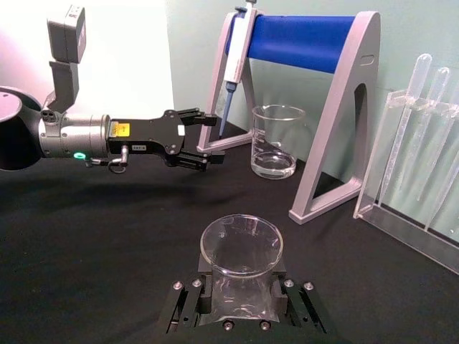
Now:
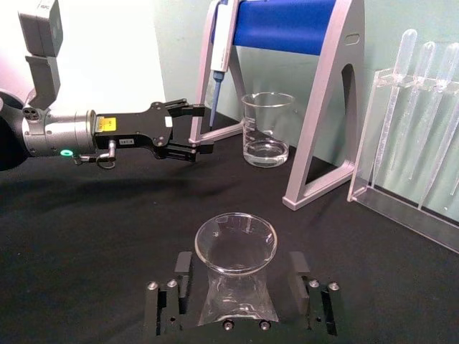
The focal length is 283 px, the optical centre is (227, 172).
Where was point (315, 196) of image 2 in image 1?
[321, 211]
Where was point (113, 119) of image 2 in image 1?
[127, 124]
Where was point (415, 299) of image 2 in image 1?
[420, 323]
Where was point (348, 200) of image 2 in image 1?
[354, 217]
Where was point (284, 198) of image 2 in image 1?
[290, 211]
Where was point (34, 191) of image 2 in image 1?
[43, 190]
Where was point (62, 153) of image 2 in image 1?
[75, 155]
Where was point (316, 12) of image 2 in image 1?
[332, 31]
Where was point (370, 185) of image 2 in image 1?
[377, 204]
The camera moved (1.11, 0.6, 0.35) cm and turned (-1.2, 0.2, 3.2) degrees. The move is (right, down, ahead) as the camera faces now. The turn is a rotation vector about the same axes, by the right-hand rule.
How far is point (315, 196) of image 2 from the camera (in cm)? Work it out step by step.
In image 1: (321, 211)
Lens distortion: small
Without the rotation = (321, 211) rotated by (1.2, -0.2, -3.2) degrees = (322, 200)
Parallax in x = 322 - 315 = 7 px, too small to triangulate
Depth ~ 42.0 cm
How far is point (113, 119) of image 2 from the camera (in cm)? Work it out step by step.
In image 1: (127, 124)
Lens distortion: small
Without the rotation = (127, 124) rotated by (1.2, -0.2, -3.2) degrees = (123, 124)
Parallax in x = 123 - 113 = 10 px
Pixels from centre = 123 - 227 = -104 px
Depth = (focal length * move right - pixels from centre * move ahead) / parallax = (283 * 1.11 - (-104) * 0.35) / 10 = (314.13 - (-36.4)) / 10 = 350.53 / 10 = 35.1 cm
